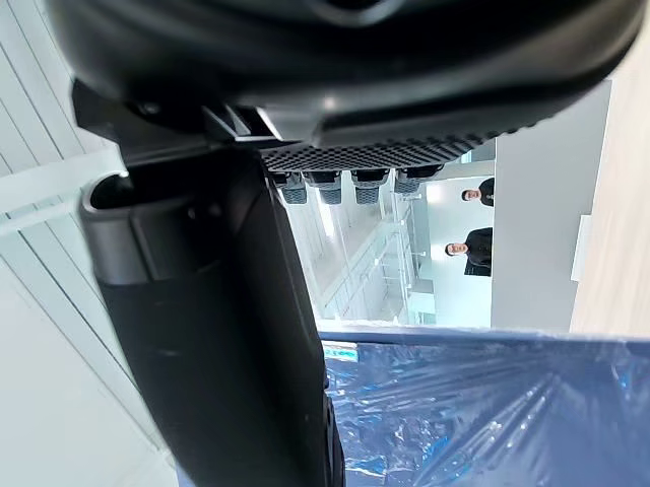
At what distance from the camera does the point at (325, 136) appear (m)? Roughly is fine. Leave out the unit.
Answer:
0.06
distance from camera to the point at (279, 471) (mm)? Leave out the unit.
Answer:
66
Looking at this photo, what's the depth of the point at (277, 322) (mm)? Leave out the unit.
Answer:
62
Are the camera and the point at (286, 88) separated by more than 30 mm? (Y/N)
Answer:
Y.
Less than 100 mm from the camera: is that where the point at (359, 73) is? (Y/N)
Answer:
Y.
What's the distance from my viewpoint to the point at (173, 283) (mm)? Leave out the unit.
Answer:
52
